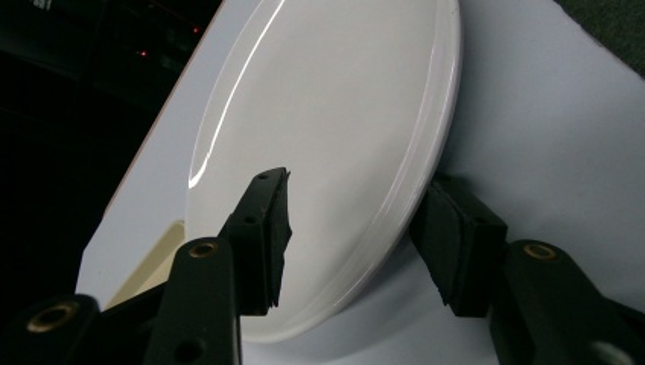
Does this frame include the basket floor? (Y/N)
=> N
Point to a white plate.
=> (327, 114)
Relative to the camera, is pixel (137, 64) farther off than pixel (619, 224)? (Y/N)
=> Y
